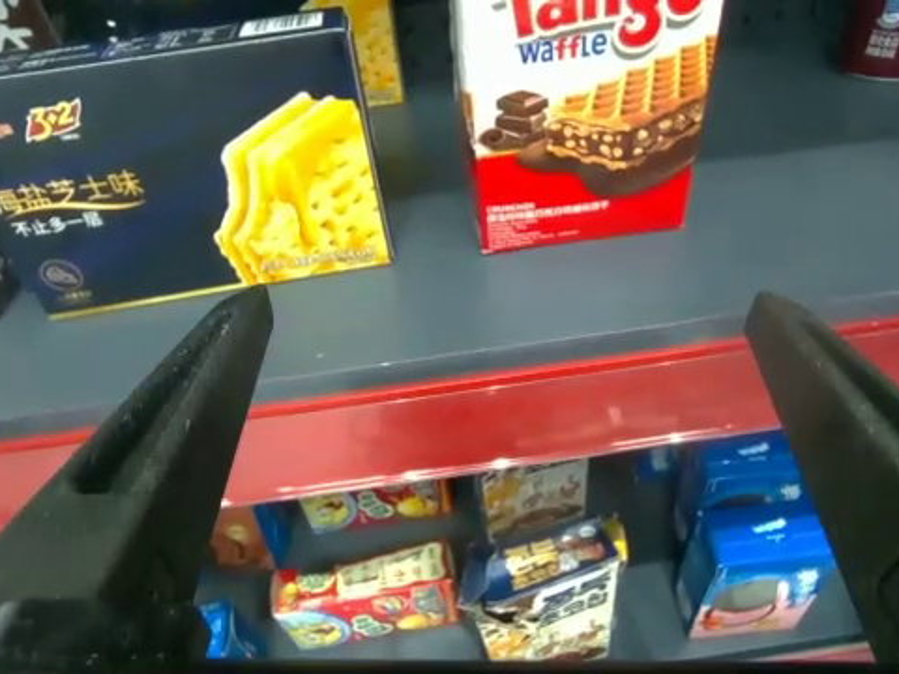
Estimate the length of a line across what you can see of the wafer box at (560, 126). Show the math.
True size: about 10.1 cm
Endpoints: (465, 126), (703, 126)
Size in the image = 703 - 465 = 238 px
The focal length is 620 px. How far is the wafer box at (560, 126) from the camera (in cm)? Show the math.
Distance = focal length * true size / size in the image = 620 * 10.1 / 238 = 26.3 cm
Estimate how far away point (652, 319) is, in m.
0.249
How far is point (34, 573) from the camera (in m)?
0.066
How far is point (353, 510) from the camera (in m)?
0.645
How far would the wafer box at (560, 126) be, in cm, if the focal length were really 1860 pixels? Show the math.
Distance = focal length * true size / size in the image = 1860 * 10.1 / 238 = 78.9 cm
